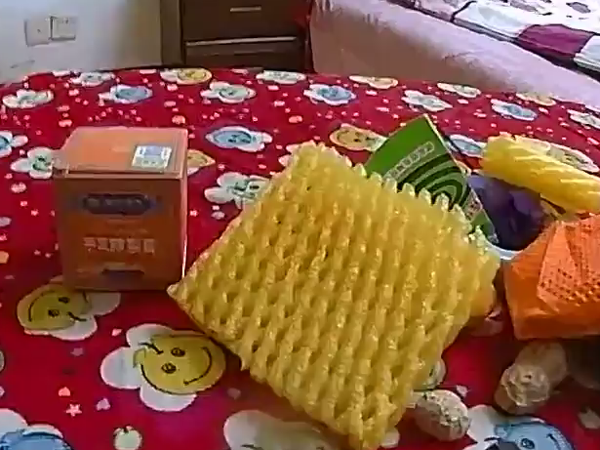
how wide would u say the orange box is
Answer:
The orange box is approximately 0.044 m in width.
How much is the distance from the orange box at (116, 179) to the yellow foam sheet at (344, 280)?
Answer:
From the orange box at (116, 179) to the yellow foam sheet at (344, 280) it is 0.080 m.
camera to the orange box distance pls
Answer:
The scene depth at the orange box is 0.191 m.
